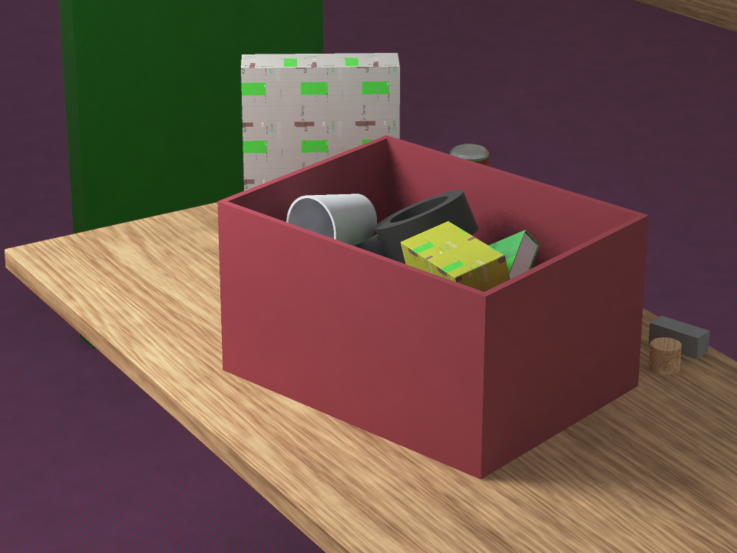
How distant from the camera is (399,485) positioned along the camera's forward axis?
223.9 cm

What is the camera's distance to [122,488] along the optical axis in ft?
12.449

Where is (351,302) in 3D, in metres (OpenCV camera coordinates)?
(-0.019, 0.030, 2.302)

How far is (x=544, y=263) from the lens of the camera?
7.344 ft

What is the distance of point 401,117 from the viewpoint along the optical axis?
18.496 ft

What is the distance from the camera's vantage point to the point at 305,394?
2.403 meters

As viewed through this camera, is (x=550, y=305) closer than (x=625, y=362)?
Yes

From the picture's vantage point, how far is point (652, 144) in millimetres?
5453

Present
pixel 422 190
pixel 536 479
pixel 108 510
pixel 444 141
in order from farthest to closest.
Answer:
pixel 444 141, pixel 108 510, pixel 422 190, pixel 536 479

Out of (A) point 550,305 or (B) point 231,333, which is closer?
(A) point 550,305

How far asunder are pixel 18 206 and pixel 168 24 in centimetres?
106.4

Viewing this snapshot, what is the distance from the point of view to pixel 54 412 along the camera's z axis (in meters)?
4.067

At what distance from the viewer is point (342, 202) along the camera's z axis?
7.977 feet

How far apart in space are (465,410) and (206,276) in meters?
0.623

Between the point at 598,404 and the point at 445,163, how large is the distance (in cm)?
36.6

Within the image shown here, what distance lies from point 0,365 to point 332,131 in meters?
1.813

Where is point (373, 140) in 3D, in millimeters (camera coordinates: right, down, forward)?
(6, -170, 2588)
